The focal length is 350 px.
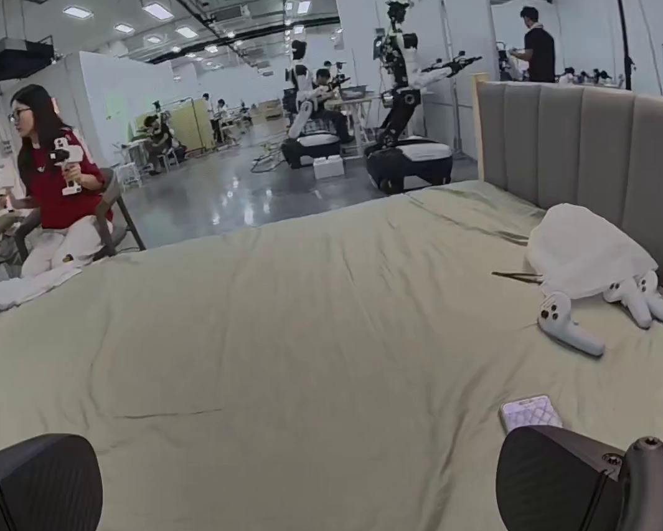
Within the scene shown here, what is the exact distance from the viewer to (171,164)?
6.41m

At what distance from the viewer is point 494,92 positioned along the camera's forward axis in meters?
0.98

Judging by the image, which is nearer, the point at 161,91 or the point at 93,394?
the point at 93,394

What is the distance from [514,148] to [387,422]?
0.92 meters

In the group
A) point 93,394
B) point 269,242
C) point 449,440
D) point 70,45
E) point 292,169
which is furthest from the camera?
point 70,45

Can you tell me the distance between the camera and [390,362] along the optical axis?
0.52 meters

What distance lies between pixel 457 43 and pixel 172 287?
10.839ft

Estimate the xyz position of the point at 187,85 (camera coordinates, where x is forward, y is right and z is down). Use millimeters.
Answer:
(6561, -3047, -3899)

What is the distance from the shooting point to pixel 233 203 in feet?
11.64

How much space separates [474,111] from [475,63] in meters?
1.97

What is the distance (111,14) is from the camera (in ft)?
17.19

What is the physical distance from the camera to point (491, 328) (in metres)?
0.55

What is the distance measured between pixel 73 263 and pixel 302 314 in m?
1.05

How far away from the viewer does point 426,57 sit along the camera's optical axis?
3532mm

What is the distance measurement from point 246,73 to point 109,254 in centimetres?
670.4

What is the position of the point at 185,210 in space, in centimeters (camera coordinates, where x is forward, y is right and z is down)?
(367.3, -161.9, -60.5)

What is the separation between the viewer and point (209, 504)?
0.34 m

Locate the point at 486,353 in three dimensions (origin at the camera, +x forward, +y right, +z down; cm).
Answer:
(50.3, 23.9, 13.4)

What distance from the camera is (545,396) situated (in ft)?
1.32

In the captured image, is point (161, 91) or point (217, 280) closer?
point (217, 280)

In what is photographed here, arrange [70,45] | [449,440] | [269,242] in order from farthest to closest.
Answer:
[70,45]
[269,242]
[449,440]

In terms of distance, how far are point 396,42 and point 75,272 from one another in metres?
2.56

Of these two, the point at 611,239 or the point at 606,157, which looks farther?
the point at 606,157
